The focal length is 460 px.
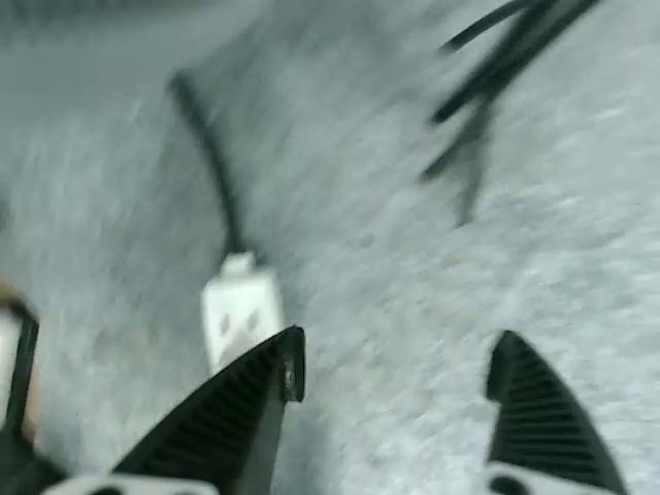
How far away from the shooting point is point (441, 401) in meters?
0.227

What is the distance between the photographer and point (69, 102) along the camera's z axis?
0.192 m

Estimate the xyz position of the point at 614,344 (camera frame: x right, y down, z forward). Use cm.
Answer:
(13.0, 4.6, 22.3)

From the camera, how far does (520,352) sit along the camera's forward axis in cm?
10.9

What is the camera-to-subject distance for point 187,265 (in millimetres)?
209

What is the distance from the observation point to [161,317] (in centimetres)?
21.4

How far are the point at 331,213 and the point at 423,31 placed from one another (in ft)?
0.273

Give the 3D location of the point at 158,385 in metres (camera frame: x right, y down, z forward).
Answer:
(-0.087, 0.065, 0.221)

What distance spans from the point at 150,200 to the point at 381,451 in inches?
6.38

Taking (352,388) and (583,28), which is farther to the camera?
(352,388)

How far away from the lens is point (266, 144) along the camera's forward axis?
0.651 feet

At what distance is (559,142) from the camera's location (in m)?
0.201

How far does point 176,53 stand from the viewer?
7.41 inches

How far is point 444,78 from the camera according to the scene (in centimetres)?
19.3

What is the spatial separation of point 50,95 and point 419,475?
0.242m

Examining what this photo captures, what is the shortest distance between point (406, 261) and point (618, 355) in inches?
4.48

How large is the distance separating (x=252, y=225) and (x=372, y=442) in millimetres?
123

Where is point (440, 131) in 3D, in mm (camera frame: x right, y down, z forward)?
(42, -50, 199)

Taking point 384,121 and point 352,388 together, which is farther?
point 352,388

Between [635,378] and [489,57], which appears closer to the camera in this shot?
[489,57]

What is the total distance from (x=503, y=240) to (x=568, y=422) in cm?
13.1
